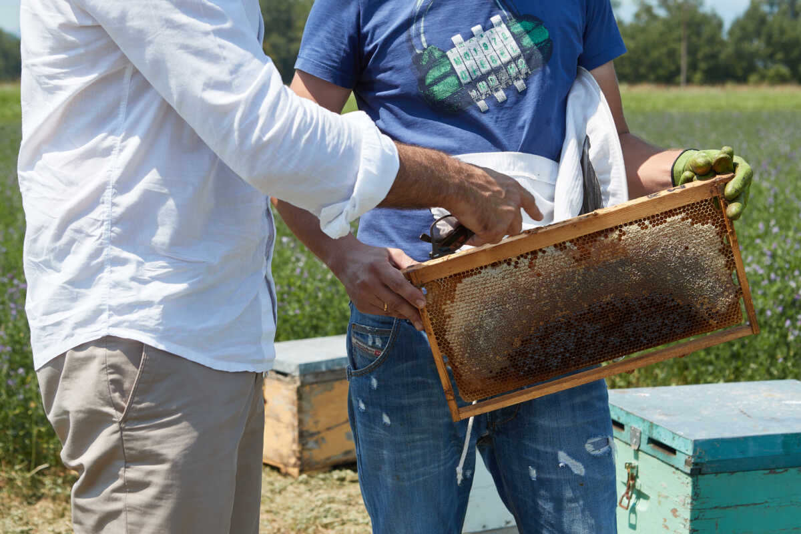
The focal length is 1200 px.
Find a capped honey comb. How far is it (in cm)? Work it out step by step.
Location: (583, 297)
Edge pixels: (432, 345), (737, 249)
Size in the image = √((737 − 432)² + (345 − 249)²) = 320 px
Real size ≈ 43.9 cm
Depth = focal length × real size ÷ size in the image = 1200 × 43.9 ÷ 320 = 164.6 cm
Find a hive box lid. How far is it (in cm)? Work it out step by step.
Location: (311, 356)
Edge pixels: (276, 360), (347, 352)
Size in the image = √((347 − 276)² + (360 − 352)²) = 71 px
Real size ≈ 17.8 cm
Depth = focal length × real size ÷ size in the image = 1200 × 17.8 ÷ 71 = 300.8 cm
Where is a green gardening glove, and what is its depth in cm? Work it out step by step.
Location: (713, 168)
Edge pixels: (678, 155), (748, 191)
Size in the image = √((748 − 678)² + (191 − 155)²) = 79 px
Real size ≈ 10.6 cm
Depth = focal length × real size ÷ size in the image = 1200 × 10.6 ÷ 79 = 161.0 cm
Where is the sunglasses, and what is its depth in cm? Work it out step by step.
Location: (446, 236)
Edge pixels: (431, 244), (466, 227)
Size in the image = √((466 − 431)² + (244 − 227)²) = 39 px
Real size ≈ 5.3 cm
Depth = focal length × real size ÷ size in the image = 1200 × 5.3 ÷ 39 = 163.1 cm
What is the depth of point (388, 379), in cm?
171.1
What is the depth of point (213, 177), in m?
1.440
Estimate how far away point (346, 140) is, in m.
1.363
